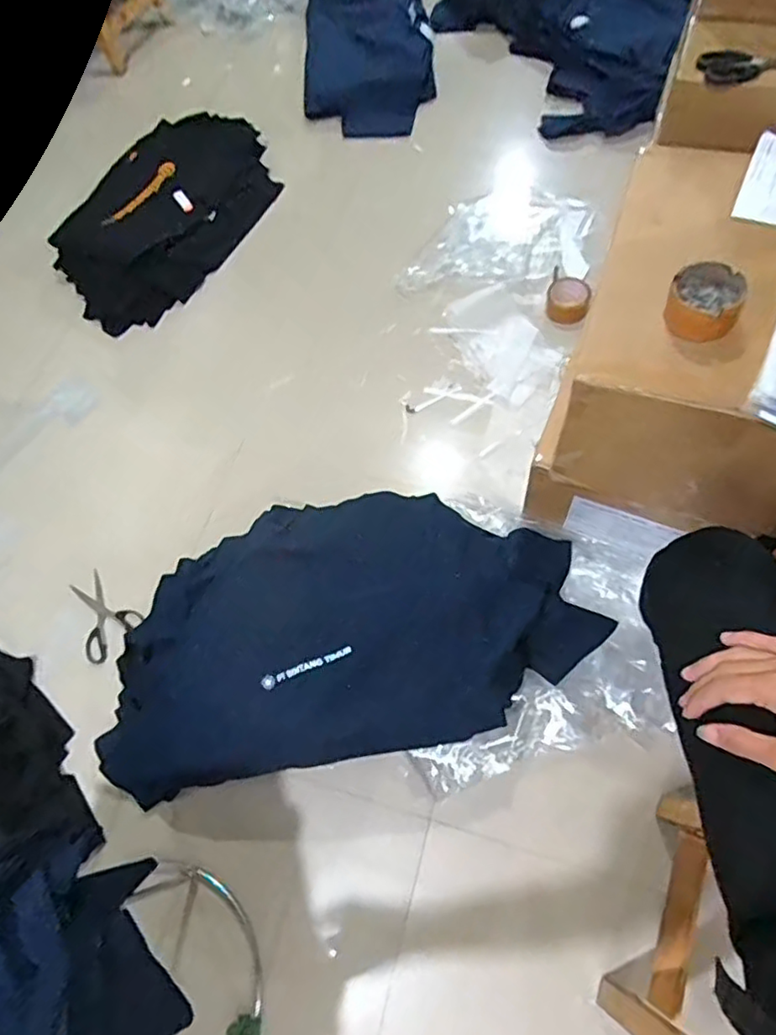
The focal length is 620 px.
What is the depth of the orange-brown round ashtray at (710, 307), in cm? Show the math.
Edge pixels: (665, 302), (744, 302)
True size across the line of sight ≈ 9.4 cm
Size in pixels = 744 - 665 = 79 px
Distance from the camera = focal length * true size / size in pixels = 620 * 9.4 / 79 = 73.8 cm
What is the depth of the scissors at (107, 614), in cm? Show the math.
Edge pixels: (77, 587), (125, 634)
True size across the line of sight ≈ 13.3 cm
Size in pixels = sqrt((125 - 77)^2 + (634 - 587)^2) = 67 px
Distance from the camera = focal length * true size / size in pixels = 620 * 13.3 / 67 = 123.1 cm
